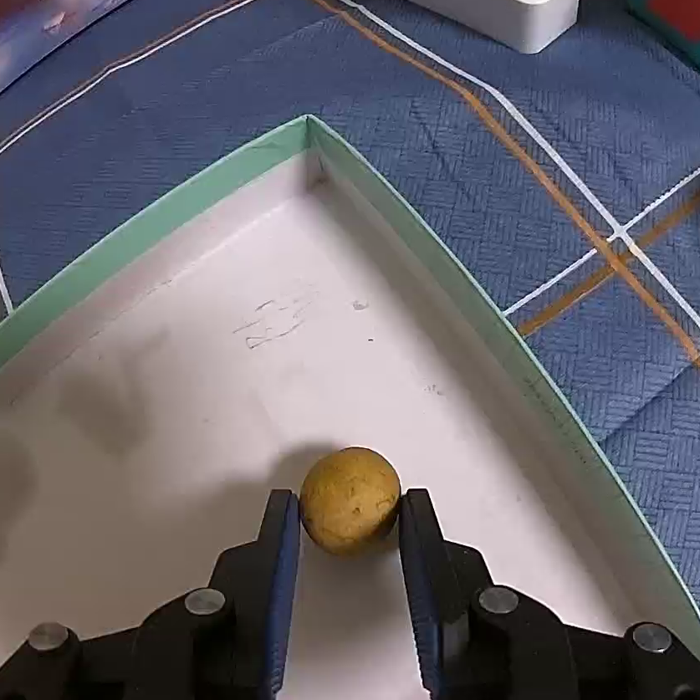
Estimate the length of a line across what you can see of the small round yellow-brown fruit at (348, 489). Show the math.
Actual size: about 2.5 cm
Edges: (342, 449), (359, 552)
Size in the image = sqrt((359 - 342)^2 + (552 - 449)^2) = 104 px
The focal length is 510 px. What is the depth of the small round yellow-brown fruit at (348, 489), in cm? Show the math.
Depth = focal length * actual size / size in the image = 510 * 2.5 / 104 = 12.3 cm
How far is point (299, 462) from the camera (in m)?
0.14
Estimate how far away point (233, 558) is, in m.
0.09
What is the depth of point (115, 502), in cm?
14.8
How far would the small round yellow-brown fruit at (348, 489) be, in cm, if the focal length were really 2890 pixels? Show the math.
Depth = focal length * actual size / size in the image = 2890 * 2.5 / 104 = 69.5 cm
